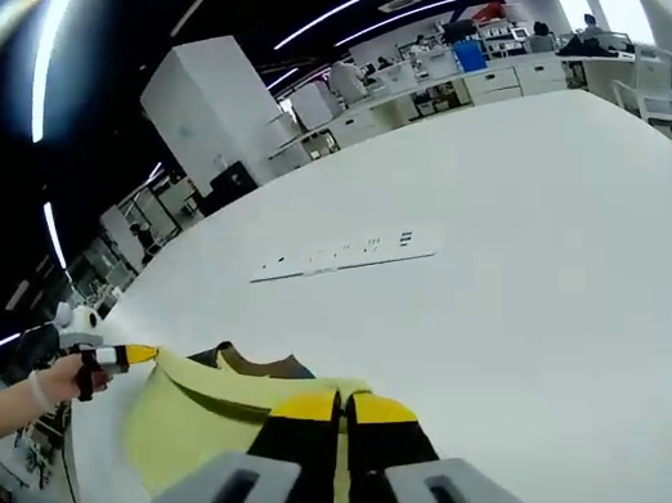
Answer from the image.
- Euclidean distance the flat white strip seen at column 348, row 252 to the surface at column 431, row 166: 224 millimetres
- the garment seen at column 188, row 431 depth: 188 millimetres
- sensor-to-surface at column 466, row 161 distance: 377 millimetres
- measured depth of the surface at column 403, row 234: 306 millimetres
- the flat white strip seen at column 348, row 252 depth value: 335 millimetres
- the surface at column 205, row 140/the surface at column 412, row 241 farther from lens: the surface at column 205, row 140
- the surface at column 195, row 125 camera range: 2478 millimetres
